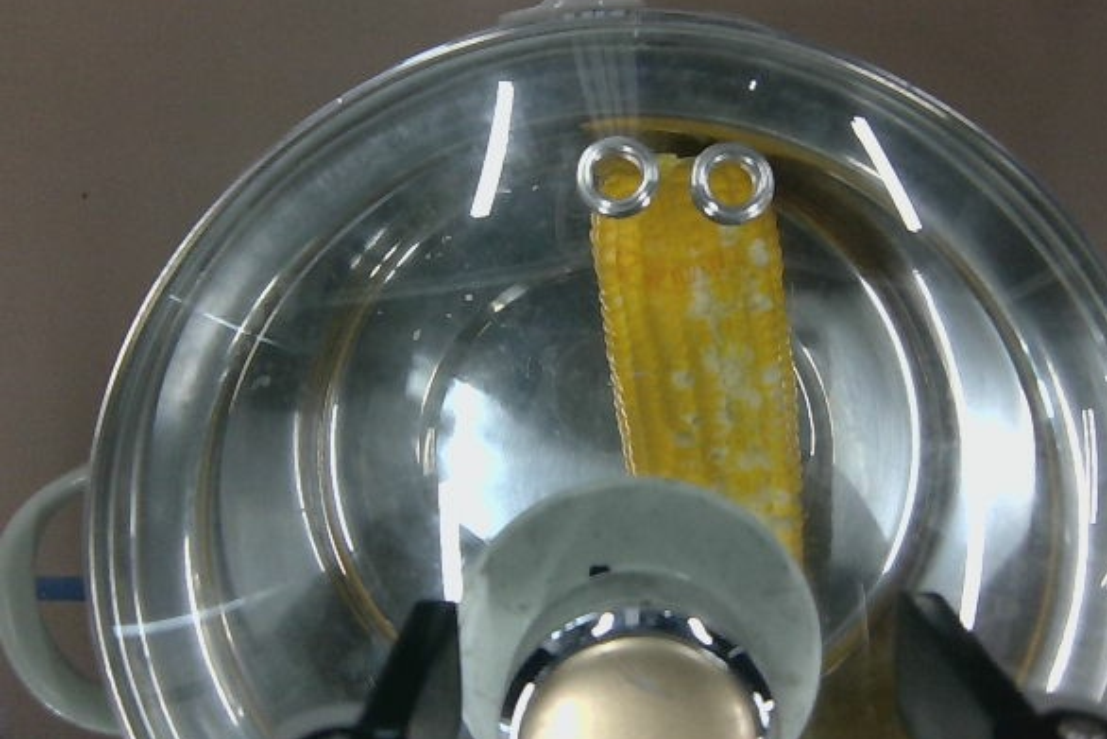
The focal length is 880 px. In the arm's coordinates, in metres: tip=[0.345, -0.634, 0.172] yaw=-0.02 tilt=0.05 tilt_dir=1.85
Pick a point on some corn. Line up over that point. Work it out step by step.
Corn: at (690, 284)
Where the gripper would land: (672, 628)
Gap right in the image ≈ 0.010 m
Gap up in the image ≈ 0.060 m
Image right, in the arm's axes = (cos(yaw), sin(yaw)) = (cos(-0.02), sin(-0.02)) = (1.000, -0.020)
Image up, in the arm's axes = (-sin(yaw), cos(yaw)) = (0.020, 1.000)
Move = gap right × image right + gap up × image up = 0.010 × (1.000, -0.020) + 0.060 × (0.020, 1.000) = (0.011, 0.060) m
Target = tip + move = (0.345, -0.634) + (0.011, 0.060) = (0.356, -0.574) m
Length of the move = √(0.011² + 0.060²) = 0.061 m
Lined up to begin with (within 0.02 m)? 0.061 ≥ 0.02, so no
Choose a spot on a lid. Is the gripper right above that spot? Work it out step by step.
Lid: at (363, 373)
Where the gripper would land: (672, 628)
Gap right in the image ≈ -0.091 m
Gap up in the image ≈ 0.033 m
Image right, in the arm's axes = (cos(yaw), sin(yaw)) = (cos(-0.02), sin(-0.02)) = (1.000, -0.020)
Image up, in the arm's axes = (-sin(yaw), cos(yaw)) = (0.020, 1.000)
Move = gap right × image right + gap up × image up = -0.091 × (1.000, -0.020) + 0.033 × (0.020, 1.000) = (-0.090, 0.035) m
Target = tip + move = (0.345, -0.634) + (-0.090, 0.035) = (0.255, -0.599) m
Length of the move = √((-0.090)² + 0.035²) = 0.097 m
Lined up (within 0.02 m)? 0.097 ≥ 0.02, so no
